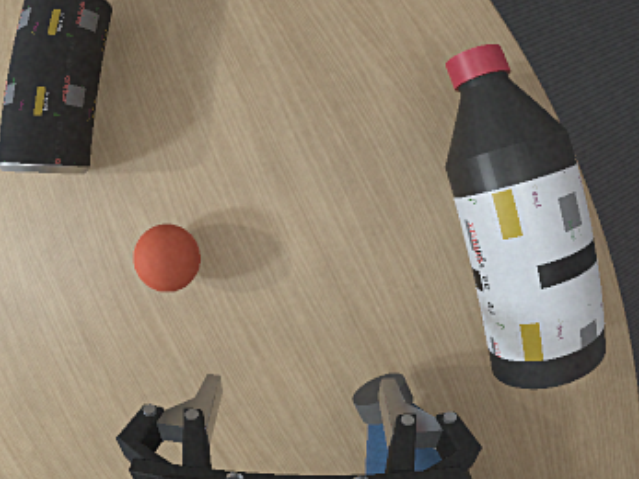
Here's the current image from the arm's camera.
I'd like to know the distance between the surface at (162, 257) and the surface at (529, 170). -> ~17.9 cm
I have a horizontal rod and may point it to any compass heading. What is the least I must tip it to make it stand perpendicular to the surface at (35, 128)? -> ~53°
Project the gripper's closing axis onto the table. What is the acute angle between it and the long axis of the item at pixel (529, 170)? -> ~72°
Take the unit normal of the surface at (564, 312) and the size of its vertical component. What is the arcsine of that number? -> ~88°
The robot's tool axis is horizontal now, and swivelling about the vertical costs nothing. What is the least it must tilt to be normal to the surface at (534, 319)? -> ~63°
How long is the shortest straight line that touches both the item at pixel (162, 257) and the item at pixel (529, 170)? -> ~13.9 cm
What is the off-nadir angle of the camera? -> ~11°
